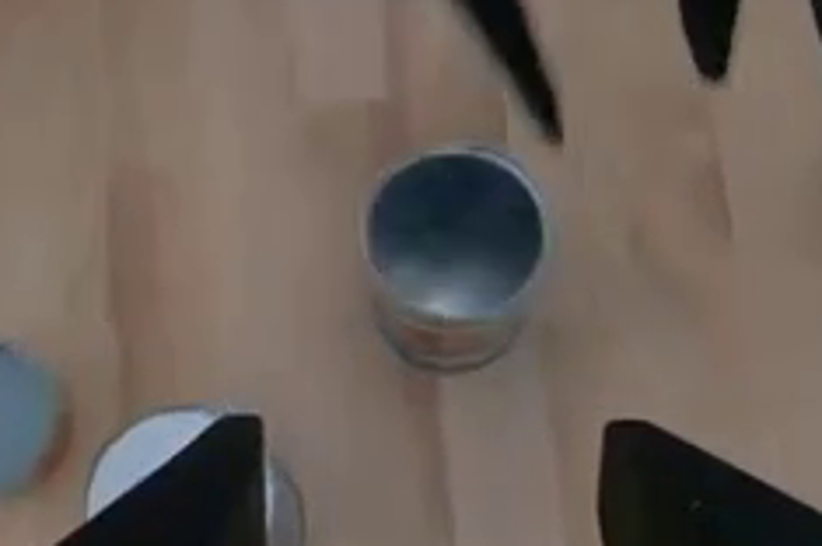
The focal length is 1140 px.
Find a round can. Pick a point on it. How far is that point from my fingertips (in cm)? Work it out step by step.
Where the fingertips would meet: at (452, 483), depth ≈ 11.0 cm
Round can: at (459, 218), depth ≈ 41.3 cm
Forward = object depth − fingertip depth = 41.3 − 11.0 = 30.3 cm
Right of the fingertips ≈ 3.1 cm
Down from the fingertips ≈ -4.3 cm
Total distance = √(forward² + right² + down²) = √(30.3² + 3.1² + (-4.3)²) = 30.8 cm
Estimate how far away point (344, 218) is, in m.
0.52
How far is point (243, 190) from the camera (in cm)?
52.3
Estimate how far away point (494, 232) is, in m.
0.41
